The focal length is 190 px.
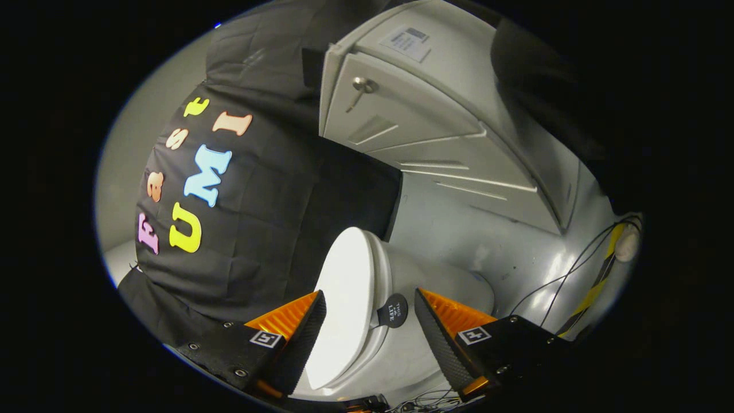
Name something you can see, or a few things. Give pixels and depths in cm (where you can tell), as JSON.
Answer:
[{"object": "yellow-black striped strip", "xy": [596, 283]}, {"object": "grey metal cabinet", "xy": [413, 126], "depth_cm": 18.1}, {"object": "white toilet", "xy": [445, 279]}]

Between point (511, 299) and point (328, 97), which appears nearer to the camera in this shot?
point (328, 97)

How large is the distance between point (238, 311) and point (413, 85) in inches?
56.32

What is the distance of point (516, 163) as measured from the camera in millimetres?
147

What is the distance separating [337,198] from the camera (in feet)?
3.619

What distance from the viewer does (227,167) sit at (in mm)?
830

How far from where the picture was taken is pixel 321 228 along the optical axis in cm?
106.9

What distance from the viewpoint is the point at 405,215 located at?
99.7cm

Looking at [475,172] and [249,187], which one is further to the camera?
[249,187]

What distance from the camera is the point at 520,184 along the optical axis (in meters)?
0.187

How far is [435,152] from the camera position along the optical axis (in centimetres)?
24.3

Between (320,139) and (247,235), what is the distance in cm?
79.1

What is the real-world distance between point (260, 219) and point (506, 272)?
115.2cm

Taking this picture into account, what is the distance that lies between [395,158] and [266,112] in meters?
1.094

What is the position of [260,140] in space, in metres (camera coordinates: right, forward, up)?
(-0.684, 0.903, 0.510)

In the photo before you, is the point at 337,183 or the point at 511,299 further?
the point at 337,183

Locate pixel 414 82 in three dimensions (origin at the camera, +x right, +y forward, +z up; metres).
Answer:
(0.028, 0.097, 0.105)

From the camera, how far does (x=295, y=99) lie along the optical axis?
854 millimetres
